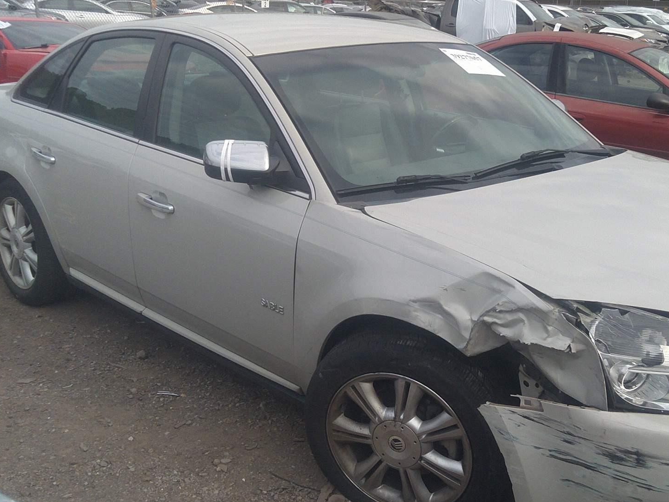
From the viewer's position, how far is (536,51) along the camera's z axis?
751 cm

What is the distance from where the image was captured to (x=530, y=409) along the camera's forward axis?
236cm

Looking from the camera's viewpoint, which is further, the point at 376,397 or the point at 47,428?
the point at 47,428

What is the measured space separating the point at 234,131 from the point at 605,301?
1.76 meters

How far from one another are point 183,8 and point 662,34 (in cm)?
1769

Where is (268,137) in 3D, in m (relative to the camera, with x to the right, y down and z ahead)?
(-0.26, -0.46, 3.24)

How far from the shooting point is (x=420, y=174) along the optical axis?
3.17 m

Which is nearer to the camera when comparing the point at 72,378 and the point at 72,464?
the point at 72,464

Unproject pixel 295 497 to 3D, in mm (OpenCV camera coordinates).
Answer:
(-142, 924, 3101)

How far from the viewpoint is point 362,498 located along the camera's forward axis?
116 inches

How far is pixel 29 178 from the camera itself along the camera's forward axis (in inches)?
176

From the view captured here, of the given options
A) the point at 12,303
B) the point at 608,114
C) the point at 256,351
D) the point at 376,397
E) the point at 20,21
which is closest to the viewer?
the point at 376,397

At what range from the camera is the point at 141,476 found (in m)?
3.29

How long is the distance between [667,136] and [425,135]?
13.9ft

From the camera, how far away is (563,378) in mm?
2311

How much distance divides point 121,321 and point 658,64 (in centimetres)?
524

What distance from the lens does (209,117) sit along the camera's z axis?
3556 mm

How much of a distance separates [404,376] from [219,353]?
1132 millimetres

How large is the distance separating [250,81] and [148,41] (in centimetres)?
89

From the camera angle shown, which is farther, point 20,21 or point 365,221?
point 20,21

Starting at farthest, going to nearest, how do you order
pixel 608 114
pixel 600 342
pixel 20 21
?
pixel 20 21 > pixel 608 114 > pixel 600 342

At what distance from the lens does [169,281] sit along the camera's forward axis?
3602mm

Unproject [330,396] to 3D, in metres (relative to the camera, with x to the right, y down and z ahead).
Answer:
(-0.01, 0.51, 2.87)
